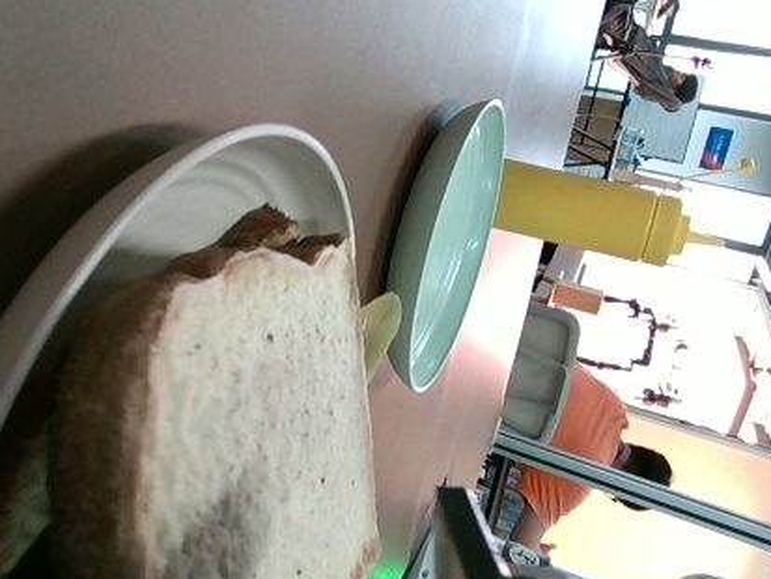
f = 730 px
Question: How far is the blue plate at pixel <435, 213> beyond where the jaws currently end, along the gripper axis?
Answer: 24.0 cm

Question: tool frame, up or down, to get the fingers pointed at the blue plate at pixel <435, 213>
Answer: up

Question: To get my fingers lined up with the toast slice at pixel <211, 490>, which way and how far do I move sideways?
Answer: left by 1.1 cm

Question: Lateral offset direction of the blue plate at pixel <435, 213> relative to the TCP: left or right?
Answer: right

